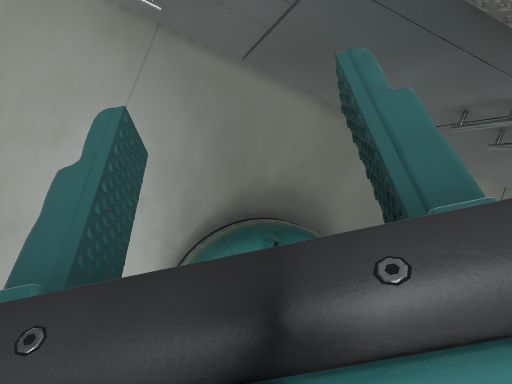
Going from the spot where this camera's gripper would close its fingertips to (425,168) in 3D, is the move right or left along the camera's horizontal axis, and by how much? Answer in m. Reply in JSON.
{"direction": "right", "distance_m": 0.040}

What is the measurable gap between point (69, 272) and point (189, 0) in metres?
0.901

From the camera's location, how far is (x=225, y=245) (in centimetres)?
114.4

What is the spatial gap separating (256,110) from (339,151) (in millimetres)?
279

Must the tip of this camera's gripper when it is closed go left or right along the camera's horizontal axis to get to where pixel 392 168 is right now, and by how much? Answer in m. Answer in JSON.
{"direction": "right", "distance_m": 0.034}

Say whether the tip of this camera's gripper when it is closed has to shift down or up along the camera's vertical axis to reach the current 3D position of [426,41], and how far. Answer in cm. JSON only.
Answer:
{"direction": "up", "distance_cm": 20.1}

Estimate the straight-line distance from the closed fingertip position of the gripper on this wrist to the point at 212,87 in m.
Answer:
1.176

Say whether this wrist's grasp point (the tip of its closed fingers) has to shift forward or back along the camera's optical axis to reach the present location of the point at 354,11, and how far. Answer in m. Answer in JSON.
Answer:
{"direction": "forward", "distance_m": 0.555}

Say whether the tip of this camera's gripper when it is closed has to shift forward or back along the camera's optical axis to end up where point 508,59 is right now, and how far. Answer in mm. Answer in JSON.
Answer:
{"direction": "forward", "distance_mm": 522}

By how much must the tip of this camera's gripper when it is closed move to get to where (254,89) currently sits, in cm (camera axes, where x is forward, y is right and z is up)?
(117.1, 0.2, 26.2)

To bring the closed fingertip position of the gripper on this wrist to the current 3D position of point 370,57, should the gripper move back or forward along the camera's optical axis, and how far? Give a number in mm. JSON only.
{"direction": "back", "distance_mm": 18}

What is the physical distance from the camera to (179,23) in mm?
1053

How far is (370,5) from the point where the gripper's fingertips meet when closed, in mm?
599

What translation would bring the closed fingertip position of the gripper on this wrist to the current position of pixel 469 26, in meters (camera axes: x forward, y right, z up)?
(0.478, 0.293, 0.195)

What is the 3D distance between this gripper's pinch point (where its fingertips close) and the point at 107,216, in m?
0.057

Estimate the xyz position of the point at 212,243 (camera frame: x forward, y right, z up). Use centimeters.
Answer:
(117.4, -10.9, -12.9)

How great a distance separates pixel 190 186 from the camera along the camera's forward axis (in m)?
1.290

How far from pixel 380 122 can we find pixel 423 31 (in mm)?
655

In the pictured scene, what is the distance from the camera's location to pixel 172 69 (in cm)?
126.3

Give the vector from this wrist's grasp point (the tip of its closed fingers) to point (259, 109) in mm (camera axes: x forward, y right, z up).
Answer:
(1177, 17, 206)
